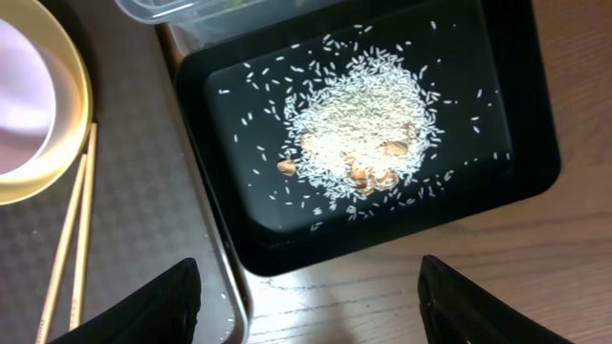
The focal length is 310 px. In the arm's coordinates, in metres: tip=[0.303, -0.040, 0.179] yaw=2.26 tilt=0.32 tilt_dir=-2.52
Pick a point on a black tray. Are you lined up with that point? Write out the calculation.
Black tray: pixel (481, 41)
Where the gripper would land: (299, 185)
Gap right in the picture ≈ 0.158 m
Gap up in the picture ≈ 0.127 m
Picture right, in the arm's axes = (cos(yaw), sin(yaw)) = (cos(2.26), sin(2.26)) = (-0.636, 0.772)
Picture up, in the arm's axes = (-sin(yaw), cos(yaw)) = (-0.772, -0.636)
Move = gap right × picture right + gap up × picture up = 0.158 × (-0.636, 0.772) + 0.127 × (-0.772, -0.636) = (-0.199, 0.041) m
Goal = tip + move = (0.303, -0.040) + (-0.199, 0.041) = (0.104, 0.001) m
Distance to move = √((-0.199)² + 0.041²) = 0.203 m
Lined up (within 0.02 m)? 0.203 ≥ 0.02, so no
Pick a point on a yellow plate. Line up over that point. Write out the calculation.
Yellow plate: pixel (22, 185)
Where the gripper would land: (299, 185)
Gap right in the picture ≈ -0.247 m
Gap up in the picture ≈ 0.001 m
Picture right, in the arm's axes = (cos(yaw), sin(yaw)) = (cos(2.26), sin(2.26)) = (-0.636, 0.772)
Picture up, in the arm's axes = (-sin(yaw), cos(yaw)) = (-0.772, -0.636)
Move = gap right × picture right + gap up × picture up = -0.247 × (-0.636, 0.772) + 0.001 × (-0.772, -0.636) = (0.156, -0.191) m
Goal = tip + move = (0.303, -0.040) + (0.156, -0.191) = (0.459, -0.231) m
Distance to move = √(0.156² + (-0.191)²) = 0.247 m
Already lined up (within 0.02 m)? 0.247 ≥ 0.02, so no
